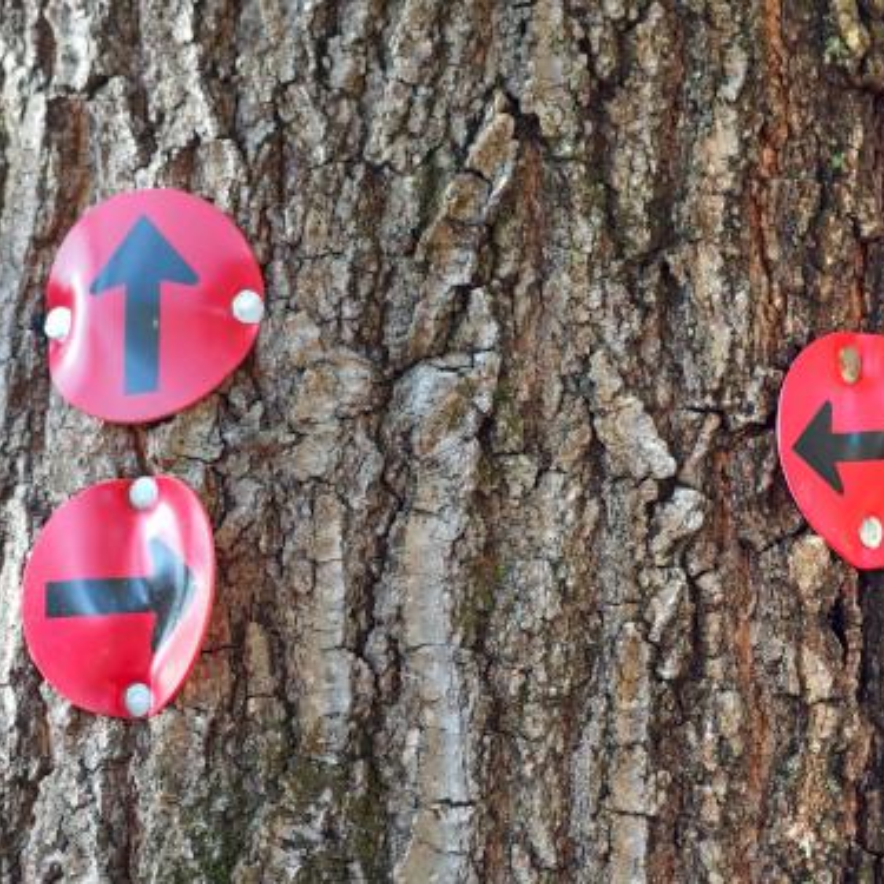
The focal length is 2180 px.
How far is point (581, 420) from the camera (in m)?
0.686
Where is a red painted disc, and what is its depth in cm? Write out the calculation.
Pixel: (121, 595)
Endpoints: (88, 710), (152, 479)
Size in pixels = sqrt((152 - 88)^2 + (710 - 479)^2) = 240 px
Real size: about 7.5 cm
Depth = focal length * real size / size in pixels = 2180 * 7.5 / 240 = 68.1 cm
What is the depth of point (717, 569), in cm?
68.6
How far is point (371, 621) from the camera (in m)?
0.677
